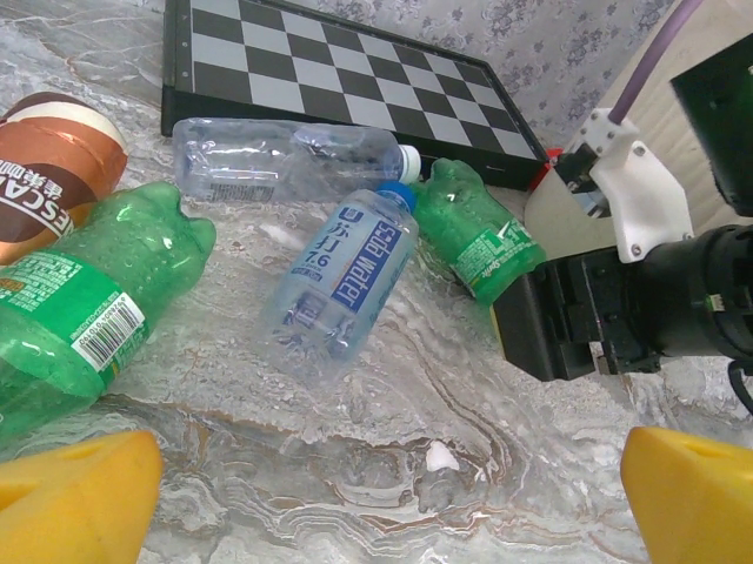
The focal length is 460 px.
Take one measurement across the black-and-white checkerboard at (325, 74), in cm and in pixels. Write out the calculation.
Real size ≈ 35.2 cm
Edges: (166, 32), (528, 129)
Size in the image = √((528 - 166)² + (129 - 32)²) = 375 px
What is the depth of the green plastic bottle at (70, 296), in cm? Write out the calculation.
Real size ≈ 5.9 cm
Edges: (27, 255), (131, 355)
Size in the image = √((131 - 27)² + (355 - 255)²) = 144 px
Distance = focal length × real size / size in the image = 460 × 5.9 / 144 = 18.8 cm
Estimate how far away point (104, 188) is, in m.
0.249
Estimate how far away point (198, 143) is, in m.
0.280
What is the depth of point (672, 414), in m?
0.374
